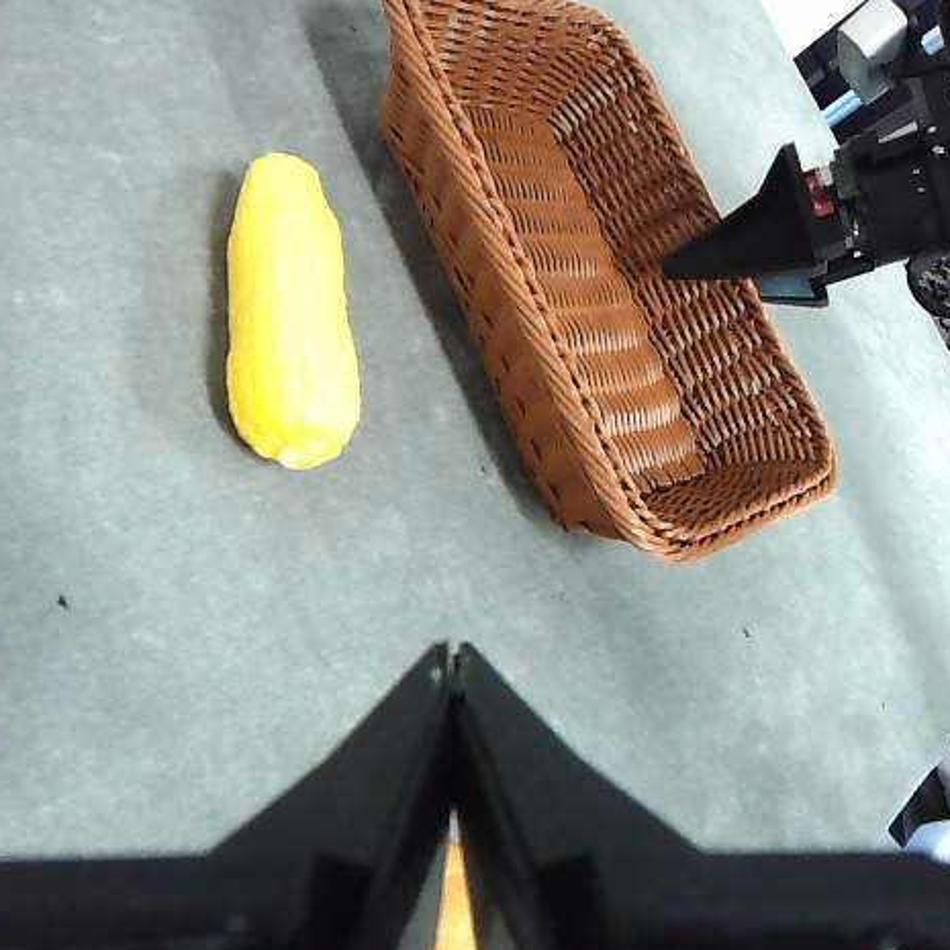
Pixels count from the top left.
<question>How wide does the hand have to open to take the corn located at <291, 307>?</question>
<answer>Approximately 4.3 cm</answer>
